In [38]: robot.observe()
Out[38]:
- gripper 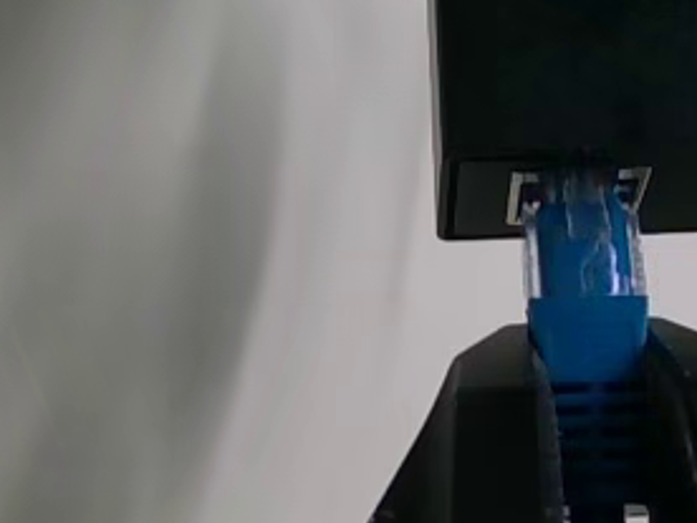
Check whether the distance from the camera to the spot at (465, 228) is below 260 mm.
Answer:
Yep
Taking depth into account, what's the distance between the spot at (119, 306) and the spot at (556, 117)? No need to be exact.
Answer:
110 mm
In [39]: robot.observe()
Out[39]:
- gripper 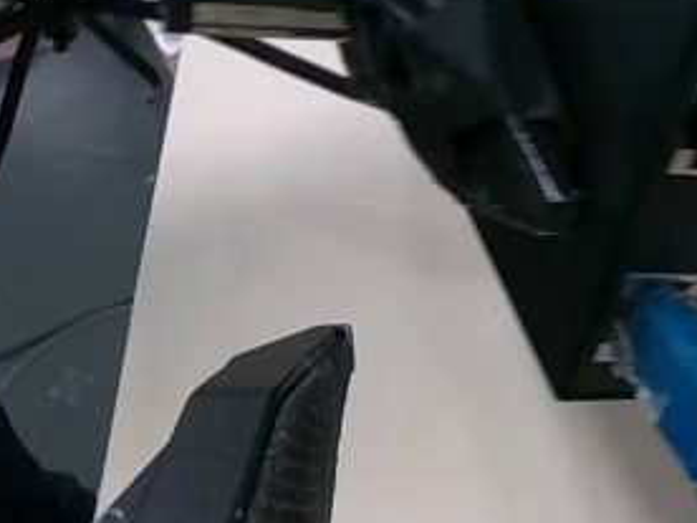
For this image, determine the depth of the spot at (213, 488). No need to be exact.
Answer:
70 mm
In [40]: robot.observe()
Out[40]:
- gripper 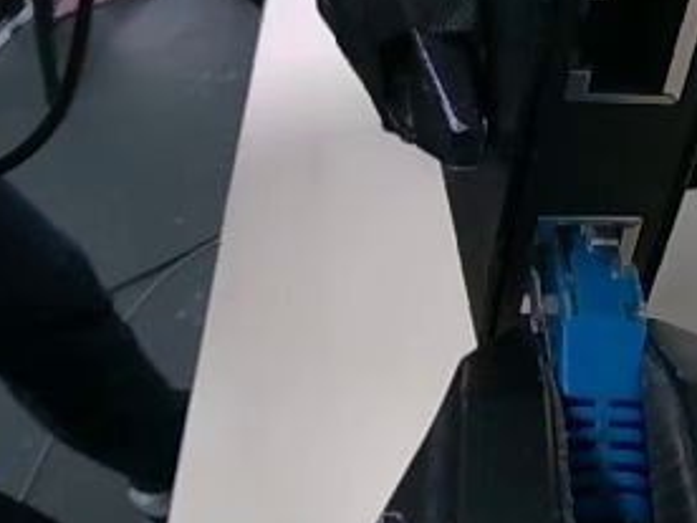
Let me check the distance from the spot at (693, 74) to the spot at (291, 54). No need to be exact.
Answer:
331 mm
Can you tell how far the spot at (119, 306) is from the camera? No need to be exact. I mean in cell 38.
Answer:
190 mm
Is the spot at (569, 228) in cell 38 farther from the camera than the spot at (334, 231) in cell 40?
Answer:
Nope
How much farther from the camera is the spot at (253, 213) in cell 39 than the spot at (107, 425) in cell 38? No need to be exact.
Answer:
188 mm
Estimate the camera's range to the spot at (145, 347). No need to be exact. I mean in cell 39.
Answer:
335 mm
